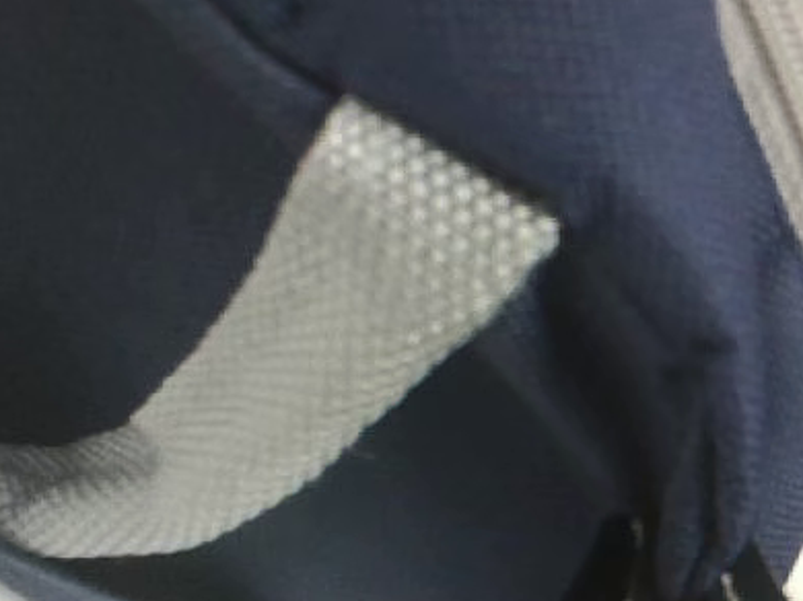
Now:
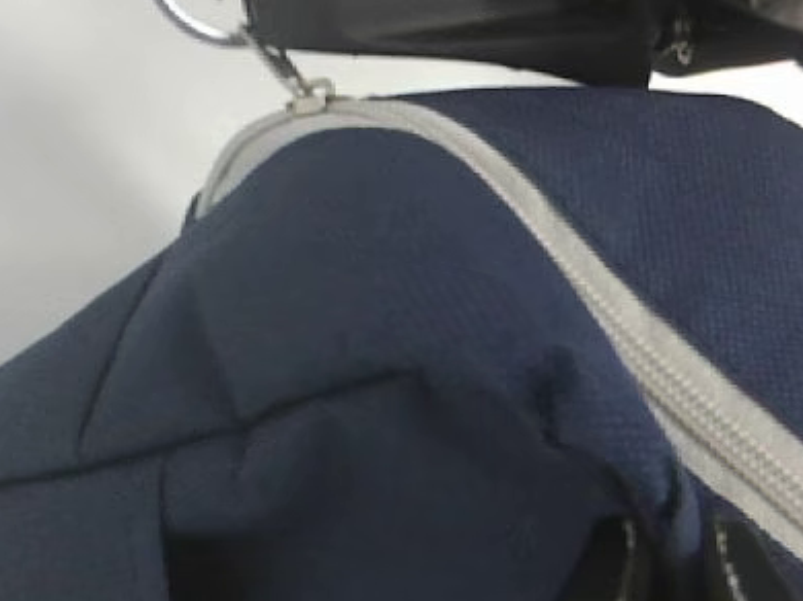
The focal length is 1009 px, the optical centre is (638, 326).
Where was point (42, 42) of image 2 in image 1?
out of view
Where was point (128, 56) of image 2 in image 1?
out of view
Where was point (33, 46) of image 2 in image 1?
out of view
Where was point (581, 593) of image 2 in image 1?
on the gripper
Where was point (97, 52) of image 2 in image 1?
out of view
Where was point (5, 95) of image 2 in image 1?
out of view
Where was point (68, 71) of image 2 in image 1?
out of view
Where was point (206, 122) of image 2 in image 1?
out of view
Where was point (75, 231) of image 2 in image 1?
out of view
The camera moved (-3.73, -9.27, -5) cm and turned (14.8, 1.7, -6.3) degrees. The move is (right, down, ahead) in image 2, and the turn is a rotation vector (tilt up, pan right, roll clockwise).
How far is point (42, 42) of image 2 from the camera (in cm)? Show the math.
Match in image 1: out of view, so can't triangulate
Depth: about 34.0 cm
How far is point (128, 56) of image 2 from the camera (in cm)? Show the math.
Match in image 1: out of view, so can't triangulate
Depth: about 35.4 cm
